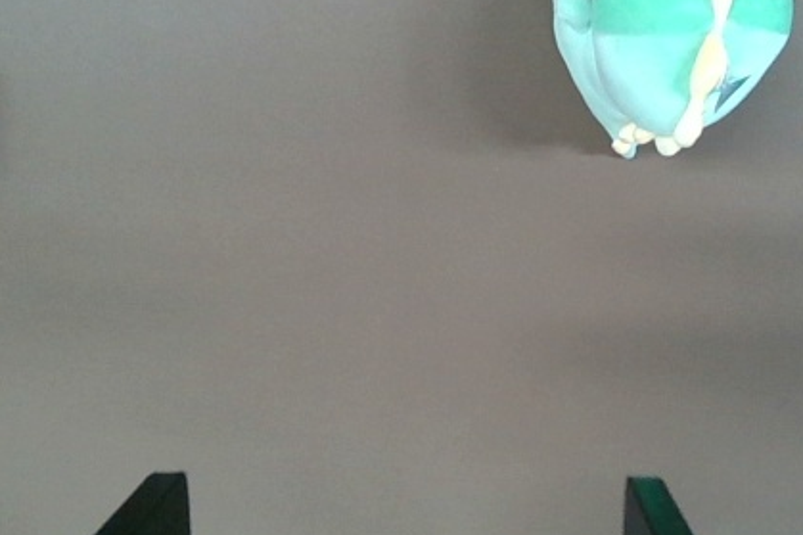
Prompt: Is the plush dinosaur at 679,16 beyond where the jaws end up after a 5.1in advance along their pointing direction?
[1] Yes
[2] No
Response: [1] Yes

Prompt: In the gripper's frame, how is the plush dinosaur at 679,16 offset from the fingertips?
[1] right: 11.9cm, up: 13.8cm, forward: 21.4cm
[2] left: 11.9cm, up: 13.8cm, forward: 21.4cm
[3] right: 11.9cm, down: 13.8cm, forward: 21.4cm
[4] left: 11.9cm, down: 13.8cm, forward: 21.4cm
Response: [1] right: 11.9cm, up: 13.8cm, forward: 21.4cm

